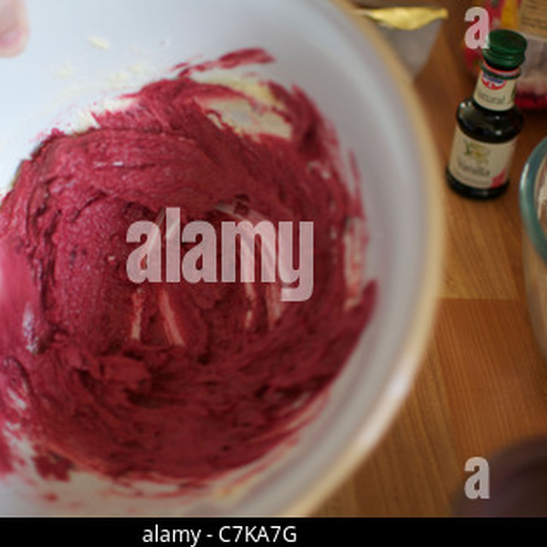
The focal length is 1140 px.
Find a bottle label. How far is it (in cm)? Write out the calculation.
Pixel: (480, 161)
Edge pixels: (450, 154), (509, 167)
Size in the image = sqrt((509 - 450)^2 + (167 - 154)^2) = 60 px
Actual size ≈ 3.2 cm
Depth = focal length * actual size / size in the image = 1140 * 3.2 / 60 = 60.8 cm
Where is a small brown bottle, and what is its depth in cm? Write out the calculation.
Pixel: (489, 122)
Edge pixels: (473, 198), (509, 30)
Size in the image = sqrt((509 - 473)^2 + (198 - 30)^2) = 172 px
Actual size ≈ 9.0 cm
Depth = focal length * actual size / size in the image = 1140 * 9.0 / 172 = 59.7 cm
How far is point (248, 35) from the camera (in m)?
0.507
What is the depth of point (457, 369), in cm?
56.4
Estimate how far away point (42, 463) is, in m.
0.493
